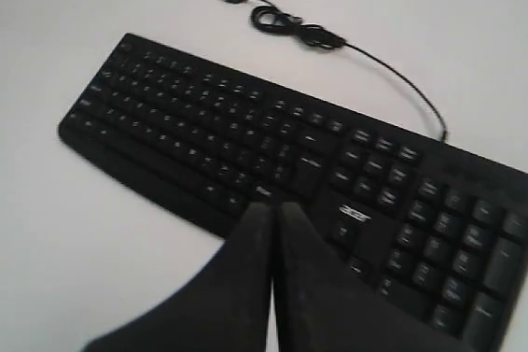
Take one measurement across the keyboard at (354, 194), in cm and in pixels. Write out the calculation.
True size: about 43.9 cm
Edge pixels: (98, 71), (524, 276)
Size in the image = sqrt((524 - 98)^2 + (276 - 71)^2) = 473 px
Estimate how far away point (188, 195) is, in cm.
40.3
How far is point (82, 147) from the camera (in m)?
0.473
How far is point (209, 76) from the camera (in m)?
0.454
